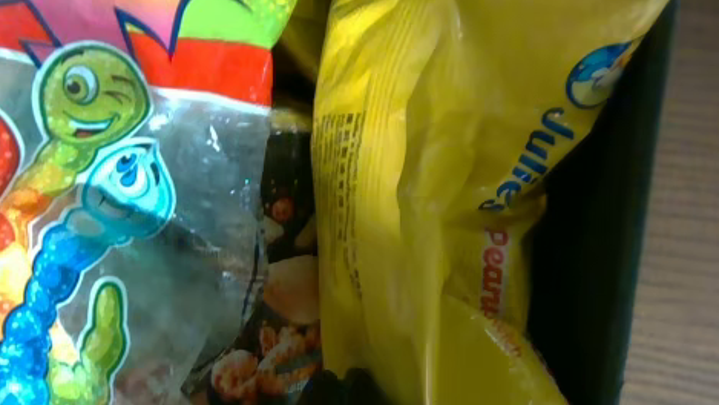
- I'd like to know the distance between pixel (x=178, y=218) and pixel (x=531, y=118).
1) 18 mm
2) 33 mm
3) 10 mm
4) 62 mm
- 4)
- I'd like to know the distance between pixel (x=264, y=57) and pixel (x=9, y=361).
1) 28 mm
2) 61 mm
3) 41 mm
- 2)
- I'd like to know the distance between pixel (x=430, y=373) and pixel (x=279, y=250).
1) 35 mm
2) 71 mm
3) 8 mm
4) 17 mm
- 1)
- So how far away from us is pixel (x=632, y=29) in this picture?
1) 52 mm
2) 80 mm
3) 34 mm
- 2)
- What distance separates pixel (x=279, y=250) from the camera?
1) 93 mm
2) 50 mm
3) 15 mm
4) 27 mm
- 1)
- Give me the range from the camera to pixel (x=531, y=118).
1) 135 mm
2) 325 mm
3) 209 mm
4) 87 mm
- 4)
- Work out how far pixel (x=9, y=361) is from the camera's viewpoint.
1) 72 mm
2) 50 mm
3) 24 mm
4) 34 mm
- 1)
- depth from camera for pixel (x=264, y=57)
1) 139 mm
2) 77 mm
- 2)
